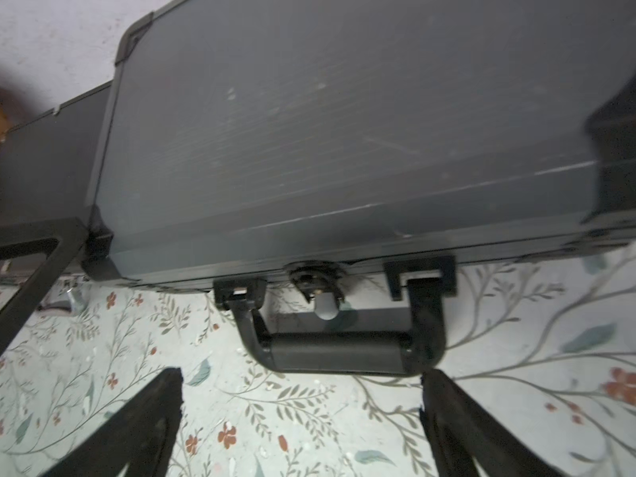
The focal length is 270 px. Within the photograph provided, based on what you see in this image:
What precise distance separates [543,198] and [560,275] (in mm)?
102

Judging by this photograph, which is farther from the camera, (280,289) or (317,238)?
(280,289)

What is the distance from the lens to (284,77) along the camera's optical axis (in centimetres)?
14.2

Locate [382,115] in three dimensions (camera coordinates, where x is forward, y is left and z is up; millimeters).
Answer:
(117, -28, 50)

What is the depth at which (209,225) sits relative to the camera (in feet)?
0.440

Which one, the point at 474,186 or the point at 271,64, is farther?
the point at 271,64

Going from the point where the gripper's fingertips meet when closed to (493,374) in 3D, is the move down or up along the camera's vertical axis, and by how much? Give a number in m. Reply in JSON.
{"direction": "down", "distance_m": 0.025}

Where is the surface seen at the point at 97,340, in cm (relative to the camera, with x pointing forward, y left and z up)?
(28.1, 24.3, -10.4)

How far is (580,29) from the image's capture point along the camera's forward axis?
0.101 m

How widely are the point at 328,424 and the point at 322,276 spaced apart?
10.5cm

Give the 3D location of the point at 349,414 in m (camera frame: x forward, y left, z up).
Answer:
(0.184, -0.021, -0.111)

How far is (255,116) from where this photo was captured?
142 millimetres

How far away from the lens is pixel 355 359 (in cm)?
17.3

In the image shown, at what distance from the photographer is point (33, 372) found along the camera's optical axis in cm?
30.5

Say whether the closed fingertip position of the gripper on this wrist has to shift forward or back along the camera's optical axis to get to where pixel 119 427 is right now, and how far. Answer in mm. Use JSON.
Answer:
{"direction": "back", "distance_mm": 31}

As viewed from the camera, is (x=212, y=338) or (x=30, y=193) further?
(x=30, y=193)

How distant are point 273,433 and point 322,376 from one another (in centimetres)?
5.4

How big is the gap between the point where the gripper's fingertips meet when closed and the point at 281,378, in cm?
12.2

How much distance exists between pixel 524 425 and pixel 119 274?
0.818 feet

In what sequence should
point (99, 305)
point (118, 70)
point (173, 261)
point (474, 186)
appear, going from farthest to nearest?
point (99, 305) → point (118, 70) → point (173, 261) → point (474, 186)

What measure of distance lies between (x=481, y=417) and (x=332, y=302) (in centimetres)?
11.3

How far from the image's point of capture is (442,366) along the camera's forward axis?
0.174m

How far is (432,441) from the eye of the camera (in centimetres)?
9.7

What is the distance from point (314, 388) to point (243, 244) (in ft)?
0.404

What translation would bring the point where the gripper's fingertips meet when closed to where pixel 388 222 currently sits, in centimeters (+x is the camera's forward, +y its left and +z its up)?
(1.3, -3.3, 5.5)

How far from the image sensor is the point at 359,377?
0.188m

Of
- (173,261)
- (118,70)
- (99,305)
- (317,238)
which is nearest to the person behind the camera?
(317,238)
